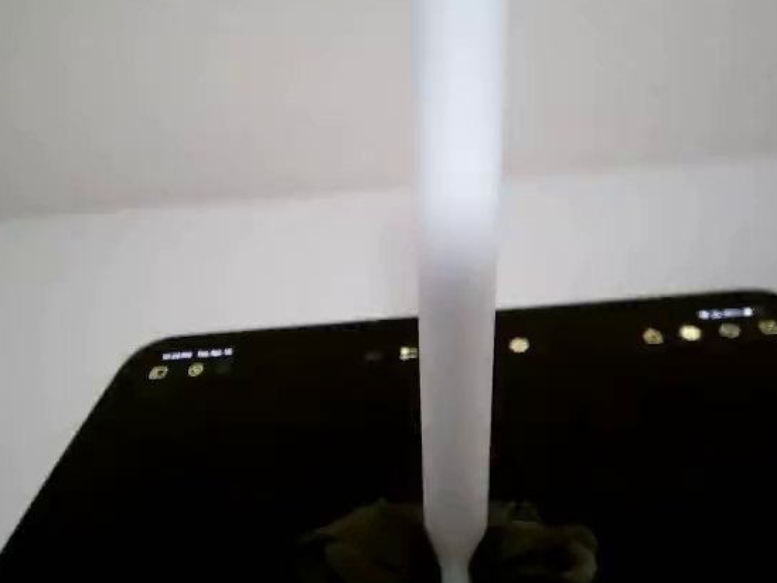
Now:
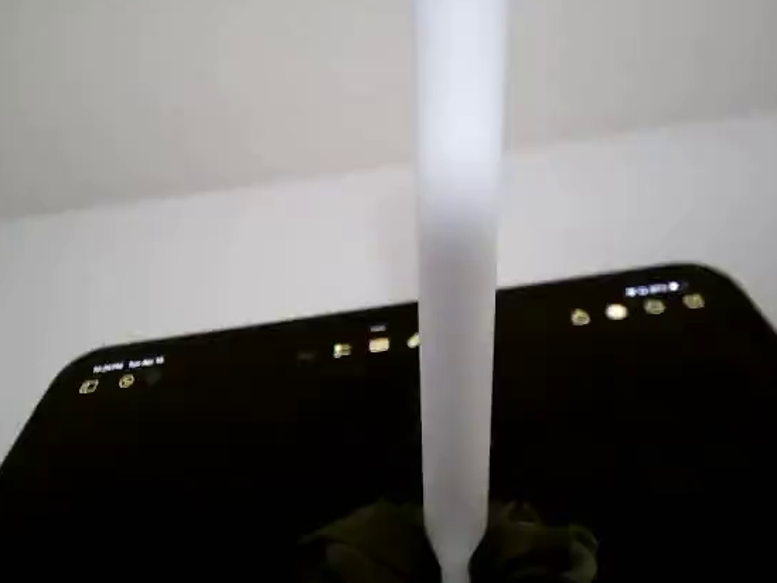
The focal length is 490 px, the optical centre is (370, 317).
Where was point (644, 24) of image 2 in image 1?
[708, 57]
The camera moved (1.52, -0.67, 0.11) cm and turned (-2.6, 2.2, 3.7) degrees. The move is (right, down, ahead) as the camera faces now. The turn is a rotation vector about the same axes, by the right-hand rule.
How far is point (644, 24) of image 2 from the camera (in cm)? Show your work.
Same point in image 1: (708, 57)
Lens distortion: small
Corrected for the turn = (708, 57) rotated by (2.6, -2.2, -3.7) degrees = (671, 14)
Shift in x = 671 − 644 = 27 px
Pixels from centre = 671 − 370 = 301 px
Depth = (focal length × move right − pixels from centre × move ahead) / shift = (490 × 1.52 − 301 × 0.11) / 27 = (744.8 − 33.11) / 27 = 711.69 / 27 = 26.4 cm
